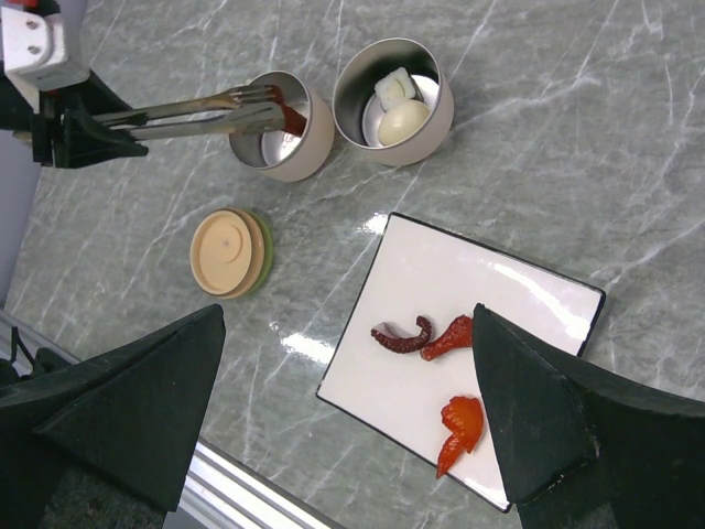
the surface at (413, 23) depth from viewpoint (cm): 49
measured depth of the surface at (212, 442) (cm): 55
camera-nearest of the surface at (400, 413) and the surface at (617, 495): surface at (617, 495)
